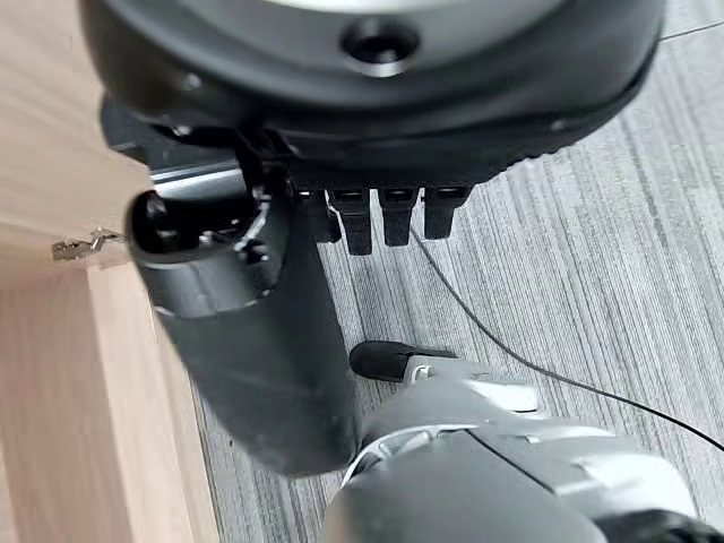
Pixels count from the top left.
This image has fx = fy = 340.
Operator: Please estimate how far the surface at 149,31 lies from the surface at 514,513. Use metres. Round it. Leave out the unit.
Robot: 0.14
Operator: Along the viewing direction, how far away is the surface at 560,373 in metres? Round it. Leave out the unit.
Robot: 0.57
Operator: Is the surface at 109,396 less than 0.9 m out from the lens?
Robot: yes
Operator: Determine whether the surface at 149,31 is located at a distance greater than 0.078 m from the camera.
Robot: no
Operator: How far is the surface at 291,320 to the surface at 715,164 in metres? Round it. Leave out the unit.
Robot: 0.82
